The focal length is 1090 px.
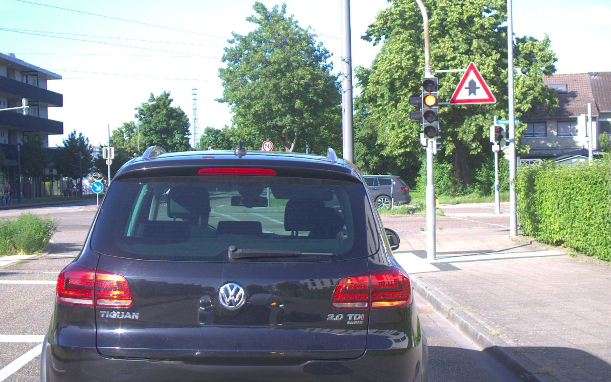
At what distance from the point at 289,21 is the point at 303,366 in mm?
64419

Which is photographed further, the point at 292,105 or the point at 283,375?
the point at 292,105

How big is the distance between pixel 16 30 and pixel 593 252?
10.9 m

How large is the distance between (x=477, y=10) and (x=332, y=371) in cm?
4618

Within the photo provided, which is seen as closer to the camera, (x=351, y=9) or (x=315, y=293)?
(x=315, y=293)

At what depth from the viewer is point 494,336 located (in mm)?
9956

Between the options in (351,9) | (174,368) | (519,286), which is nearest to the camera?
(174,368)

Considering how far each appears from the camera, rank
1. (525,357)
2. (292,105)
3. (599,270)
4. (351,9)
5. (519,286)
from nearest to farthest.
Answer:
(525,357)
(519,286)
(599,270)
(351,9)
(292,105)

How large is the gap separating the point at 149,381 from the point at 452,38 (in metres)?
45.8

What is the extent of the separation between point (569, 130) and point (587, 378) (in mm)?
65203

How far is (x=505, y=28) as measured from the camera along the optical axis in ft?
174

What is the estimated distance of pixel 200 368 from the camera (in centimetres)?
462

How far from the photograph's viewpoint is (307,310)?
15.3 ft

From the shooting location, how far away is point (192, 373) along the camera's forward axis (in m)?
4.61

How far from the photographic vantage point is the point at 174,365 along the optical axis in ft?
15.2

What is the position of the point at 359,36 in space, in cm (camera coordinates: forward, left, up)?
(5158, -263, 708)

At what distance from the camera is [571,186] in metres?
19.4

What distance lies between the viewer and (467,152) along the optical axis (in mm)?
51725

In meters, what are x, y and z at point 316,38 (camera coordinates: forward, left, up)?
(66.59, -0.81, 9.04)

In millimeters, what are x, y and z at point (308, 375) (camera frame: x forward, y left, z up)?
(4601, -21, -789)

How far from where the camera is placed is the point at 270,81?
66105 millimetres

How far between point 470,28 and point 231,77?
24.1 m

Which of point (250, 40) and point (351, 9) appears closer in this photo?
point (351, 9)
